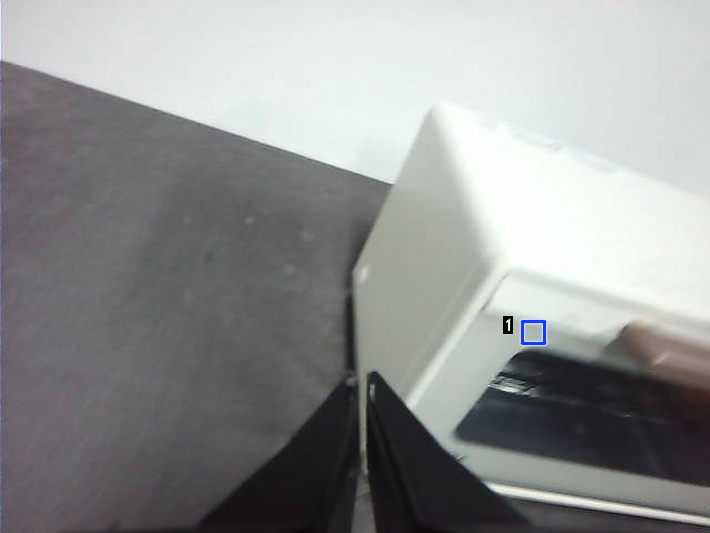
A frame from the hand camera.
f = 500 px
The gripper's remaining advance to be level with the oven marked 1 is 4.8 inches.
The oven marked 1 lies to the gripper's right.
